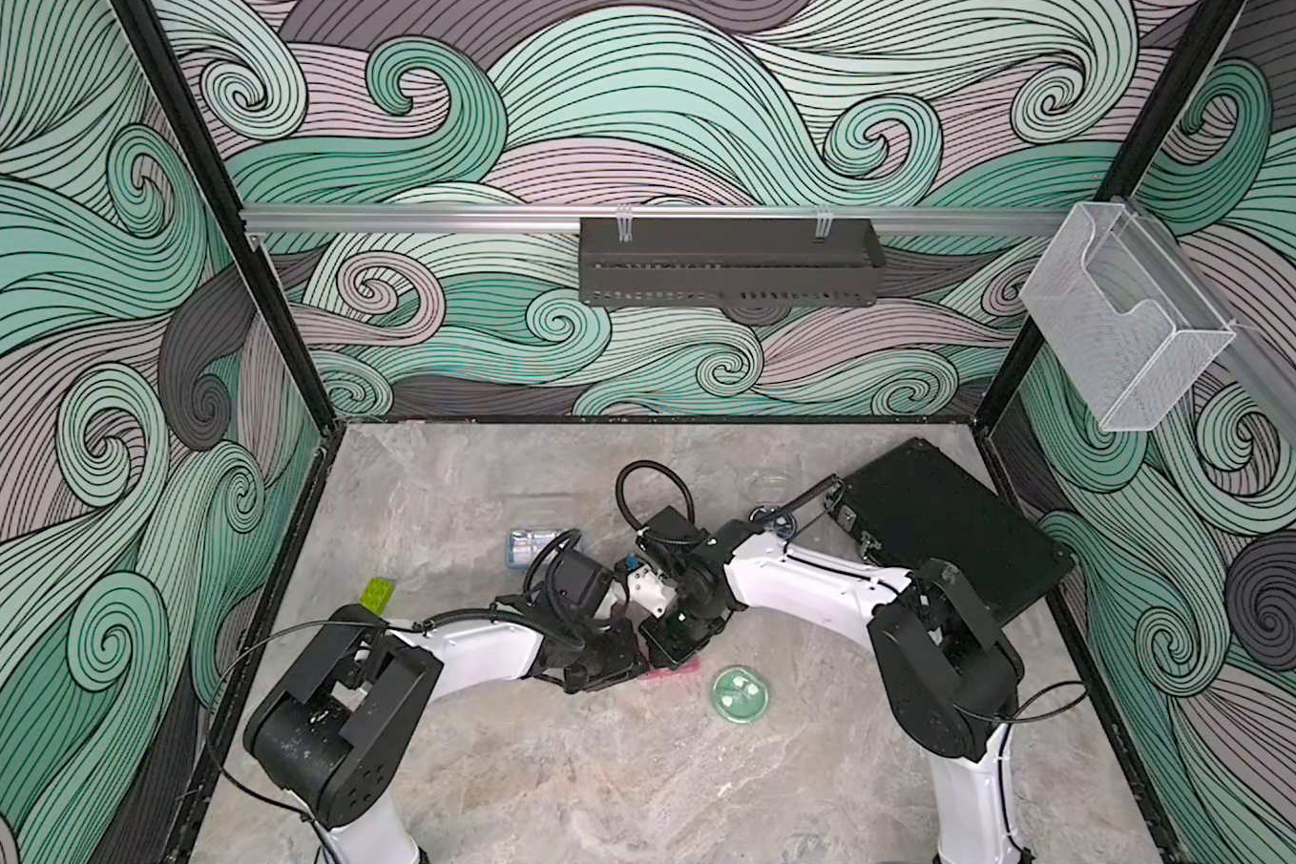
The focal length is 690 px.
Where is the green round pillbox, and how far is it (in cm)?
(741, 695), 89.9 cm
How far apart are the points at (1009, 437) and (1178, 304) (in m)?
0.429
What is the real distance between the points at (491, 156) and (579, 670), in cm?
67.5
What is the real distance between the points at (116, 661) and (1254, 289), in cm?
131.5
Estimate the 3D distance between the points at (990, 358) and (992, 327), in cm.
6.4
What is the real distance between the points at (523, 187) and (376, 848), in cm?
80.9
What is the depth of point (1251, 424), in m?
0.757
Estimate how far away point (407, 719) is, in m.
0.483
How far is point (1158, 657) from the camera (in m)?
0.888
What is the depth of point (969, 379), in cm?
122.2
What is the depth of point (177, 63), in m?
0.832
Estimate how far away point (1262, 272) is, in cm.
74.1
